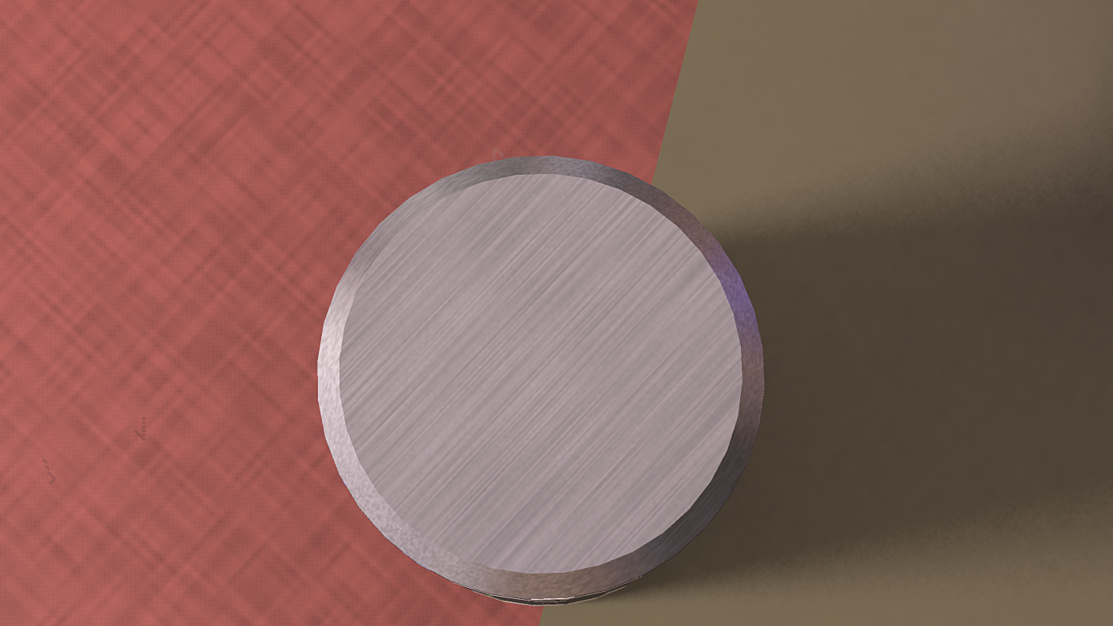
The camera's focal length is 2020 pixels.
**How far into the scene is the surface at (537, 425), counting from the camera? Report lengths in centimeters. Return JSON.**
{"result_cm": 32.9}

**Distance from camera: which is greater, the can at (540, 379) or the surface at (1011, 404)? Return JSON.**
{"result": "surface at (1011, 404)"}

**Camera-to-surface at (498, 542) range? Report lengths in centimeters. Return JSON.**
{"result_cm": 32.6}

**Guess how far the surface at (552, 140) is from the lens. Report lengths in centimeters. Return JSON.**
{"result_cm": 45.0}

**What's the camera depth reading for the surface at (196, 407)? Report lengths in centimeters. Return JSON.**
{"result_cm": 44.1}

